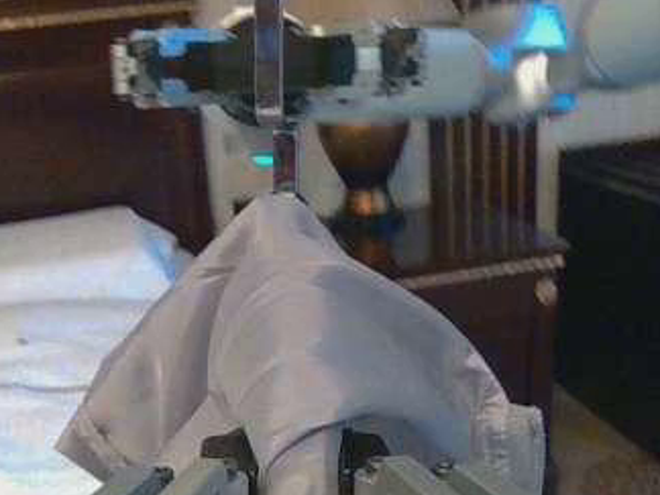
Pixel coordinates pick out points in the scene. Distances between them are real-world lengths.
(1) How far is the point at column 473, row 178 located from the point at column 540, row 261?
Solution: 55cm
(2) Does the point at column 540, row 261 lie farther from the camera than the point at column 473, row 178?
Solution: No
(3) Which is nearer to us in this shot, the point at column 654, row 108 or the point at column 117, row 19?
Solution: The point at column 117, row 19
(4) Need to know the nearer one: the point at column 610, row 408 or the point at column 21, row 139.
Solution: The point at column 21, row 139
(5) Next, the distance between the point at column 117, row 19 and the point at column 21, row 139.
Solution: 35cm
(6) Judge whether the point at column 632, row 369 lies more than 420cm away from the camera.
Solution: No
